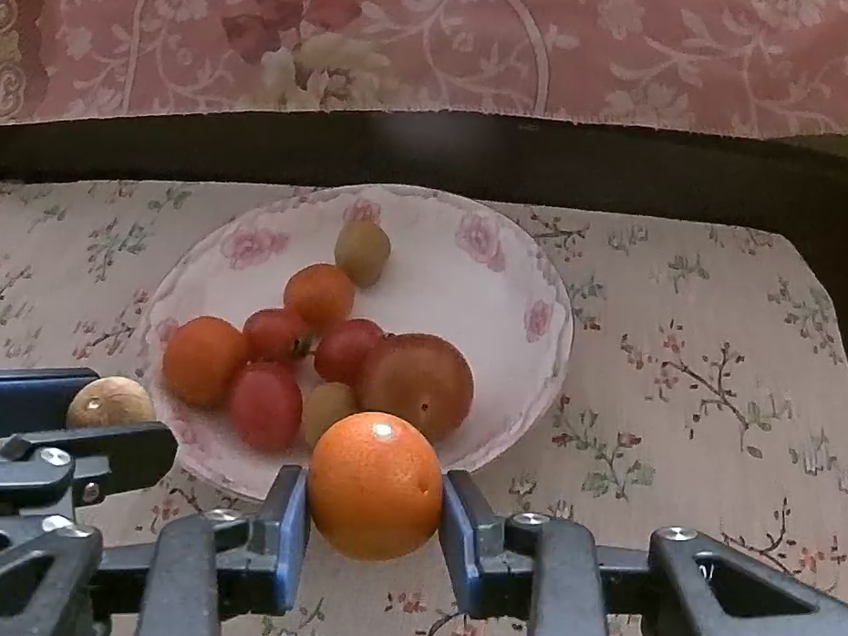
Prompt: A list sorted from nearest to farthest from the camera puts the orange fruit @ (374, 477) before the brown fruit @ (415, 375). Is that order correct or wrong?
Response: Correct.

Prompt: If the camera may only move in a straight line, which of the brown fruit @ (415, 375) or the orange fruit @ (374, 477) is the shorter trip to bump?
Response: The orange fruit.

